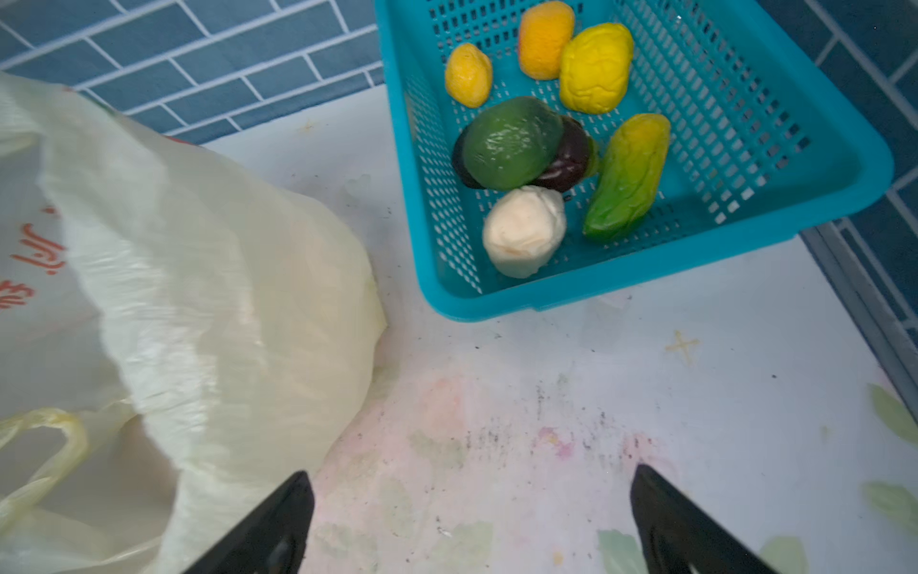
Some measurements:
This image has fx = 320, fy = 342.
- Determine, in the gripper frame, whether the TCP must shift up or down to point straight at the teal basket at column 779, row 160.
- up
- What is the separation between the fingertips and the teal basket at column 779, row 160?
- 28.2 centimeters
